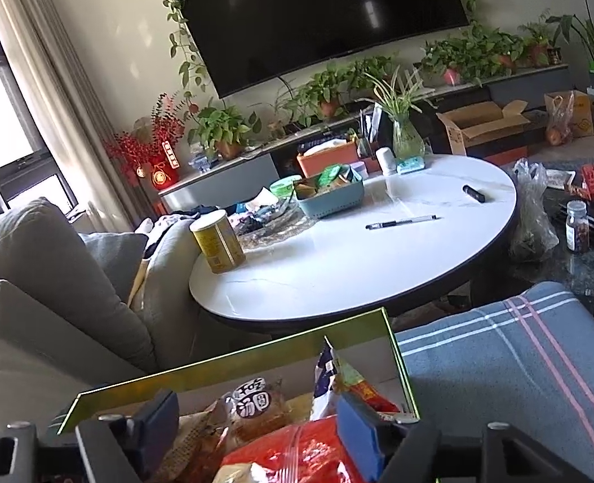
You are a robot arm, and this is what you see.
Order the surface at (460, 105) and the surface at (499, 462) by distance to the camera: which is closest? Format: JSON
=> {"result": "surface at (499, 462)"}
Please compute the straight-line distance between the surface at (165, 46) and the surface at (502, 154). I need it in meters. Format: JSON
=> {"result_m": 1.92}
what depth is the surface at (165, 46) at
I need it in meters. Format: JSON
=> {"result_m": 2.18}
How far is the surface at (460, 105) away from the surface at (216, 445)? I need it in meters. Format: JSON
=> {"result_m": 2.35}
the surface at (502, 154) further from lens than the surface at (490, 439)
Format: JSON
=> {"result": true}
Compare the depth of the surface at (80, 79) and the surface at (216, 445); which is closer to the camera? Format: JSON
=> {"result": "surface at (216, 445)"}
In three-dimensional space, how far apart are the surface at (80, 79) and the surface at (499, 462)? I need it in meters. Format: JSON
=> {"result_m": 2.64}
